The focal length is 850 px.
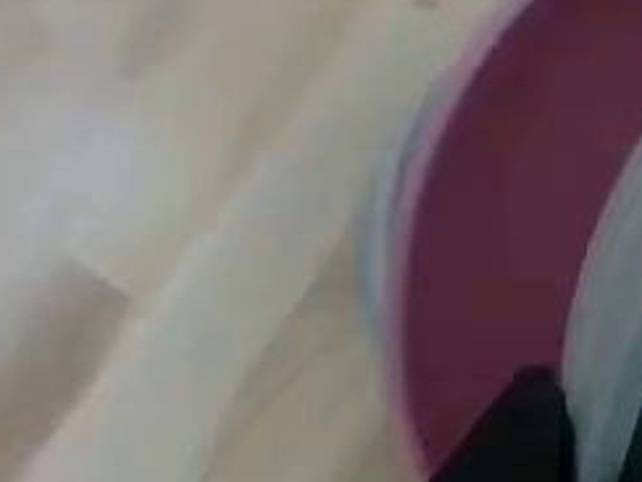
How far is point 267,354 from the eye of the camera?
0.320 m

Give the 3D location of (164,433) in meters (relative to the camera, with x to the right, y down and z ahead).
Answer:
(-0.054, 0.069, 0.319)

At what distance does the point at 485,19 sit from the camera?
0.325 metres

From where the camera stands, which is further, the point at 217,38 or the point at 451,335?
the point at 217,38

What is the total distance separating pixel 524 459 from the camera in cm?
7.4

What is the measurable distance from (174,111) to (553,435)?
0.259 metres

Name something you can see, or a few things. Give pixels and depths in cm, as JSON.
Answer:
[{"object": "pink bowl", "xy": [511, 167], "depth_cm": 21.1}]

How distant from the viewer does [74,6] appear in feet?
1.046

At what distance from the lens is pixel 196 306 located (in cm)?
32.0

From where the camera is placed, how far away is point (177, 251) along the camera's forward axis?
320 millimetres

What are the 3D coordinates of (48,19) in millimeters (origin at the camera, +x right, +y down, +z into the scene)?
(-92, -77, 318)

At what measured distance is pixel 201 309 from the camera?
0.320 meters

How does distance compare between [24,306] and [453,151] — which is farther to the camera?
[24,306]

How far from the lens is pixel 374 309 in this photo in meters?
0.322

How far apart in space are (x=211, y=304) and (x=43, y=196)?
0.068 meters

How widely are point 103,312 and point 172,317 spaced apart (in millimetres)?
23

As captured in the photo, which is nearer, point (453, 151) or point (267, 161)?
point (453, 151)
